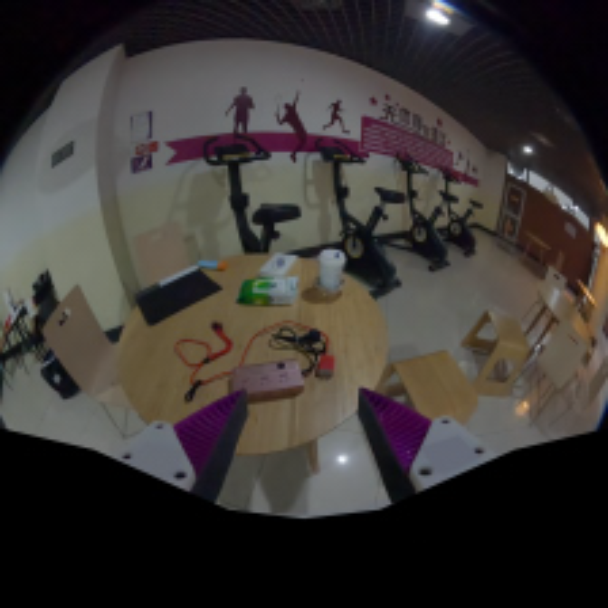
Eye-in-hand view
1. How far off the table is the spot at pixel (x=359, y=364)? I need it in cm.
0.0 cm
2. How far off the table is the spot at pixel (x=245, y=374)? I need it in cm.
3.1 cm
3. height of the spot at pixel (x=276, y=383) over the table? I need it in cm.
3.0 cm
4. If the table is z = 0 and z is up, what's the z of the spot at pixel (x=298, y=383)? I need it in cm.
3.1 cm
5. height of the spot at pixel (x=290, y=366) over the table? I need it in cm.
3.2 cm
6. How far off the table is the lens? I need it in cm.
48.0 cm
